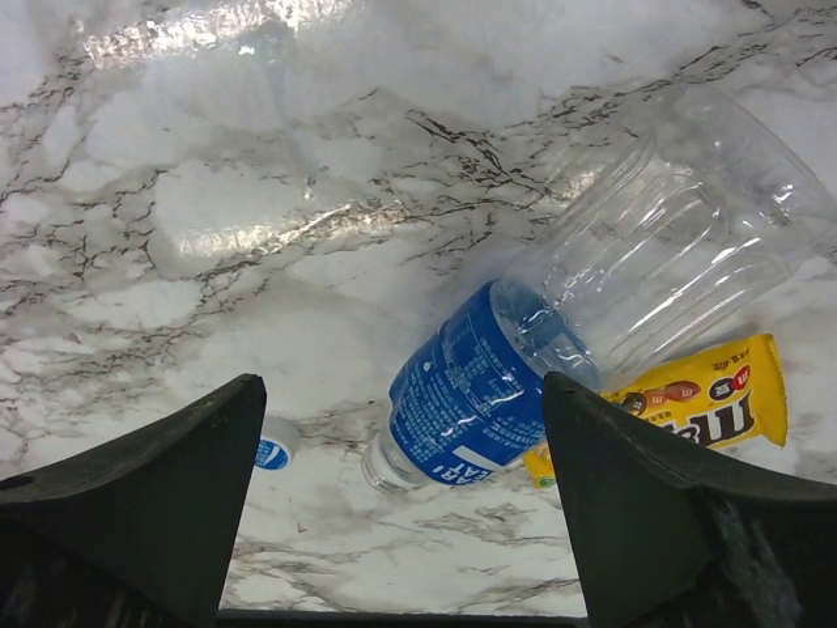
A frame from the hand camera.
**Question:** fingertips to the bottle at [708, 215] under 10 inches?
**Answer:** Yes

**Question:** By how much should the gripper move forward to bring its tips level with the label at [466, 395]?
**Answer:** 18 millimeters

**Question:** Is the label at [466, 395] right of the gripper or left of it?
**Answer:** Right

